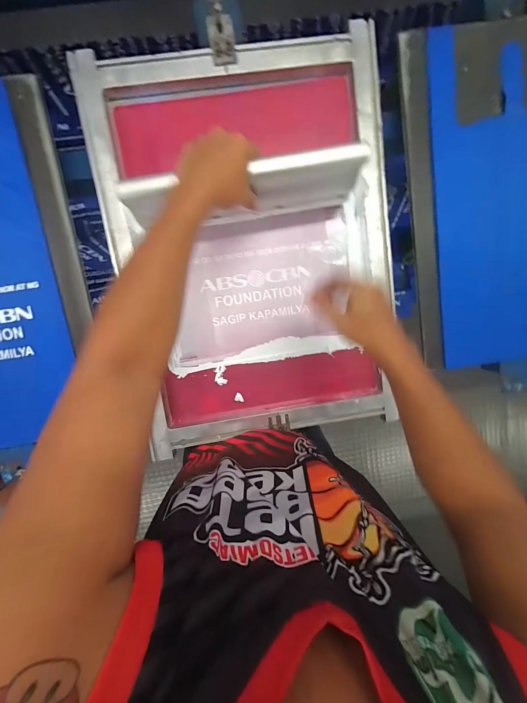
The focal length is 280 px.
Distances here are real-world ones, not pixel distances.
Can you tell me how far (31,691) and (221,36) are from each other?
2.349ft

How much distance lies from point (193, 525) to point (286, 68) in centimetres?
65.7

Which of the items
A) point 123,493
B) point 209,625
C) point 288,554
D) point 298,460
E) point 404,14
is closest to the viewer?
point 209,625

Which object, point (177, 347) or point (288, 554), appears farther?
point (177, 347)

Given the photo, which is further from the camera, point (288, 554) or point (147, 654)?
point (288, 554)

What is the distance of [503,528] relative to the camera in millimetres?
254

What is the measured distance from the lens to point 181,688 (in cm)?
13.7

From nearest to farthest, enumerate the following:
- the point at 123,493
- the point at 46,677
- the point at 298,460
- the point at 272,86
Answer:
the point at 46,677 < the point at 123,493 < the point at 298,460 < the point at 272,86

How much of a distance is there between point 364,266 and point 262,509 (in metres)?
0.435

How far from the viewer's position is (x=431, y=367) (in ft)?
1.825

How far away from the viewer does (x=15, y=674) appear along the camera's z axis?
0.122 meters

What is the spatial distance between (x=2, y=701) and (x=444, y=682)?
0.714 ft

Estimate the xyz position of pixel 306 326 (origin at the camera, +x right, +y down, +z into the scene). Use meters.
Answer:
(0.081, -0.047, 0.533)

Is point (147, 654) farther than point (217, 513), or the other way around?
point (217, 513)

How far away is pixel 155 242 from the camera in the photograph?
280 mm

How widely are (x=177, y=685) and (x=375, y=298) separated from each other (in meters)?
0.343

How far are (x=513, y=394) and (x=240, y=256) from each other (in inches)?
25.06

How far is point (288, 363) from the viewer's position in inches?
21.53

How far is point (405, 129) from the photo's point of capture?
50.8 centimetres

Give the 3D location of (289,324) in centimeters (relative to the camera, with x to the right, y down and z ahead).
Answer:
(4.9, -5.0, 53.3)

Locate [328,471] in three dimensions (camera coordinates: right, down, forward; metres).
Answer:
(0.081, 0.150, 0.353)

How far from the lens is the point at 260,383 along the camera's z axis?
54.7cm

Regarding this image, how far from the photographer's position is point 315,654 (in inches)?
6.64
